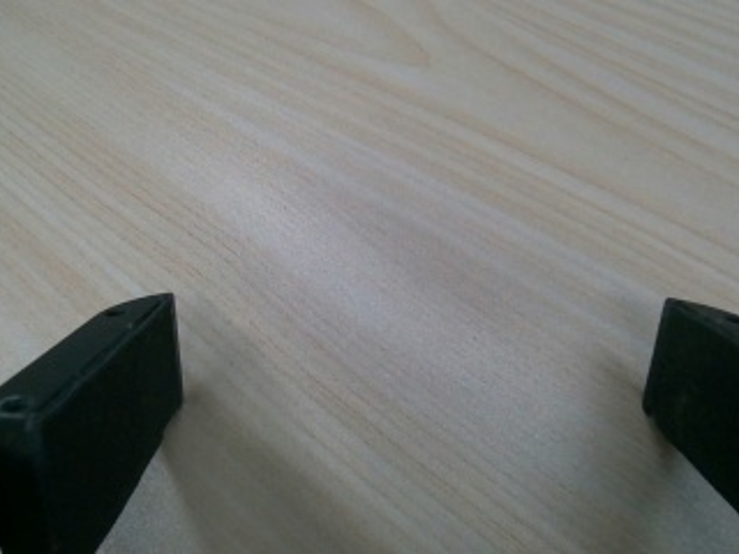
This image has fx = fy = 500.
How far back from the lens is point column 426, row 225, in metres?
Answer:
I'd estimate 0.118 m.
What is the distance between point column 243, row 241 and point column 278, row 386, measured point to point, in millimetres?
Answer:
I'd say 35 mm.
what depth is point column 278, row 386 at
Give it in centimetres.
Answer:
Its depth is about 10.0 cm.
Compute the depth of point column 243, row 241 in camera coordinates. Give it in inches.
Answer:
Maybe 4.5 in.
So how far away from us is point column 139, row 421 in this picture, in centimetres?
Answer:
6.6 cm from the camera.
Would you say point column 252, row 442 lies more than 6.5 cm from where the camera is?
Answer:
Yes
